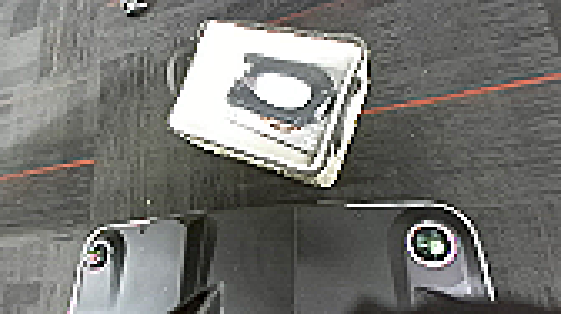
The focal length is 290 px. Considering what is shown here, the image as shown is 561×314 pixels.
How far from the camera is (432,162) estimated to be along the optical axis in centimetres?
62.7

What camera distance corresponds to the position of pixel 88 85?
3.381 ft

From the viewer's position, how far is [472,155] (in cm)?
60.5

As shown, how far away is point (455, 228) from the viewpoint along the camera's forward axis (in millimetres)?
357

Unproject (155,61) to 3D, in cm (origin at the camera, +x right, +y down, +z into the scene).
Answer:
(-38.2, -31.8, 94.8)

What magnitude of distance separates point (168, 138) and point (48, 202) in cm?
50.2

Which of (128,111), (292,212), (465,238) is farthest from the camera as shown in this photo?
(128,111)

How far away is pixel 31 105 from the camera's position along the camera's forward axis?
3.649 ft

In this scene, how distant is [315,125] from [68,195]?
84.4 cm

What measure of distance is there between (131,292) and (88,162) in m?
0.635

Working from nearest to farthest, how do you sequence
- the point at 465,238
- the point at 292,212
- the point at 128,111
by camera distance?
1. the point at 465,238
2. the point at 292,212
3. the point at 128,111

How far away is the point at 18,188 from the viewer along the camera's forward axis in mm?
1037

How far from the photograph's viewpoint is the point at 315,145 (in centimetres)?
65.5

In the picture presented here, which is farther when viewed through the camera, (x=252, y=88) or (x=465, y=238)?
(x=252, y=88)

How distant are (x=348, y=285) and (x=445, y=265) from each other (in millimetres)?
120

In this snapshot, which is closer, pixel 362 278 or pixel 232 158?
pixel 362 278

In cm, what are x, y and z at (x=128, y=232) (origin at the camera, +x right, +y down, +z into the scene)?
(-26.0, 13.1, 52.6)

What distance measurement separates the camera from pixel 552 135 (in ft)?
1.856

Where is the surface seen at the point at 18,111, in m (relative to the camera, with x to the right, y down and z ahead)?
(-0.994, -0.186, 1.131)

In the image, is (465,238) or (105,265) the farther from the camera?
(105,265)

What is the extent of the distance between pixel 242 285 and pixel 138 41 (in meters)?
0.904

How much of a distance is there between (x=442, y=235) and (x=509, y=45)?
0.531 metres

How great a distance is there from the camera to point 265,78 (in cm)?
72.6
